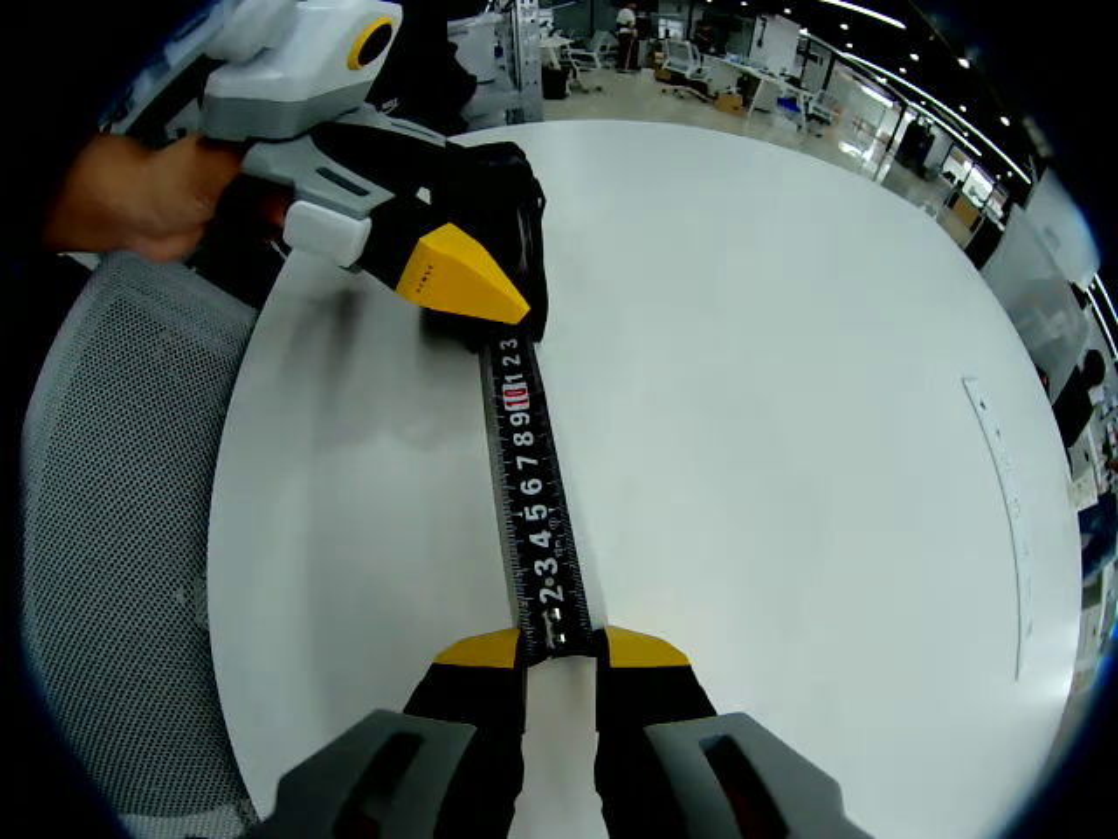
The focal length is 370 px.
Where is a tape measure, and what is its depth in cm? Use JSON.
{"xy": [537, 540], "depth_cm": 11.5}
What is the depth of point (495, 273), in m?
0.13
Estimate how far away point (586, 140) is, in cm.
29.1
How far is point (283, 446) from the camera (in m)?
0.15
